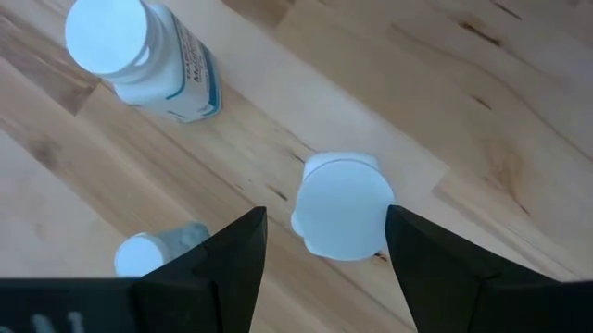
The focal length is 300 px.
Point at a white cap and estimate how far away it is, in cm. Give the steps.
Position in the image: (143, 254)
Edge pixels: (115, 267), (163, 243)
Apparent size = √((163 - 115)² + (267 - 243)²) = 54 px
Physical size ≈ 2.7 cm
Depth = focal length · physical size / apparent size = 300 · 2.7 / 54 = 15.0 cm
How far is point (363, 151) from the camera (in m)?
0.20
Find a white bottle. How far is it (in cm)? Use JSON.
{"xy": [131, 43], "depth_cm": 12.7}
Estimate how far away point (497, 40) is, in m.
0.19
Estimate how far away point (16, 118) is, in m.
0.23
